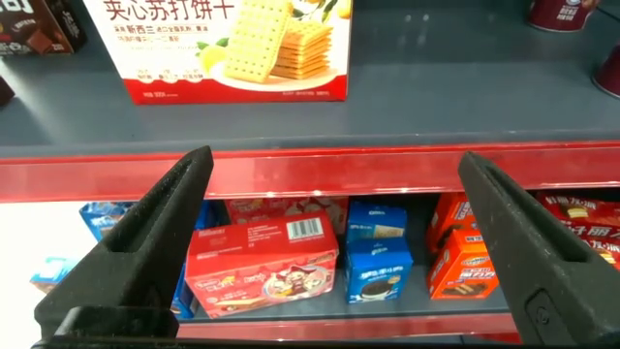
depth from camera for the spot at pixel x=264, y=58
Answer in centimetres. Depth: 26.5 cm.
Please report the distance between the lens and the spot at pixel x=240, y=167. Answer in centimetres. Approximately 25.9 cm.
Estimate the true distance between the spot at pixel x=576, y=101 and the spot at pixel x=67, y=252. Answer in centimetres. About 78.6 cm, straight-line.
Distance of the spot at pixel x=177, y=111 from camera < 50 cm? Yes.
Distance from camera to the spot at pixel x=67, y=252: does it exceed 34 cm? Yes.
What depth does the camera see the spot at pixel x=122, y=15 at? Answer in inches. Around 9.4 in.
